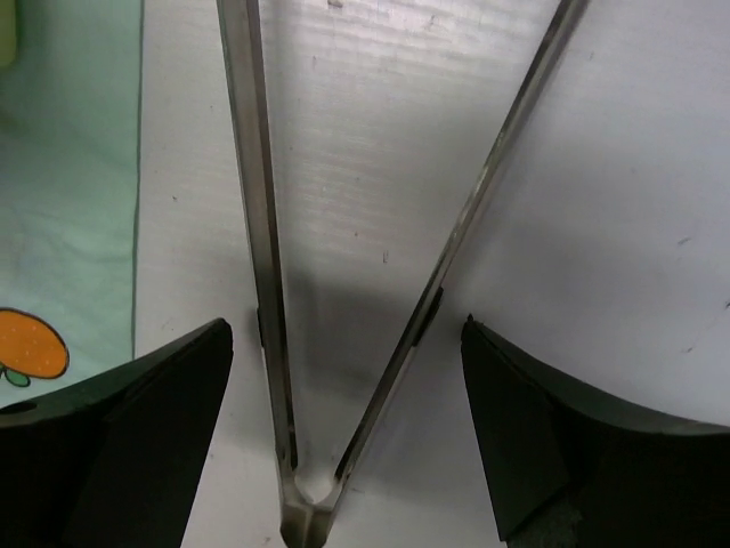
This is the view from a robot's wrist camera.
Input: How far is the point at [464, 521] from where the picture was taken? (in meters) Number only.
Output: 0.179
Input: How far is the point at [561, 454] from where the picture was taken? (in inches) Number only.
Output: 3.0
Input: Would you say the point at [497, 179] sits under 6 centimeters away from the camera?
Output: No.
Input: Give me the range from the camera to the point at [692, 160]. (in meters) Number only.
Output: 0.120
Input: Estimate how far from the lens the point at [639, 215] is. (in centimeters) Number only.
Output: 12.7
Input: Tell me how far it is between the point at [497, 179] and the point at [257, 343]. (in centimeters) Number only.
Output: 9.9
